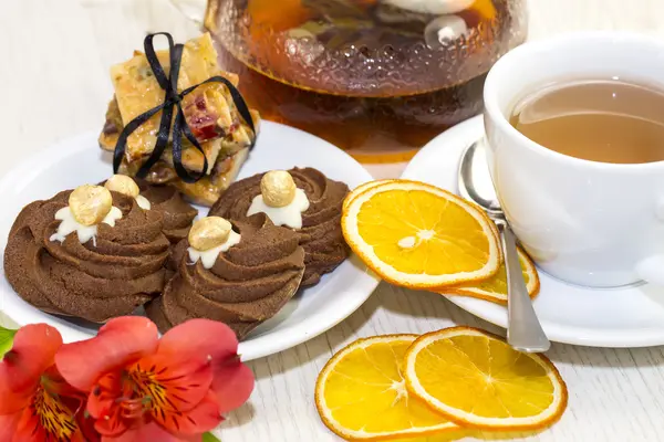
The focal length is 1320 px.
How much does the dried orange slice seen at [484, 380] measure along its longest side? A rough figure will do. Best guess, 3 in.
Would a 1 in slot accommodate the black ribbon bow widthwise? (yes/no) no
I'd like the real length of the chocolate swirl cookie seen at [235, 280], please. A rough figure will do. 3 in end to end.
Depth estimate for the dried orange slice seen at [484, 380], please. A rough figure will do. That's 21 in.
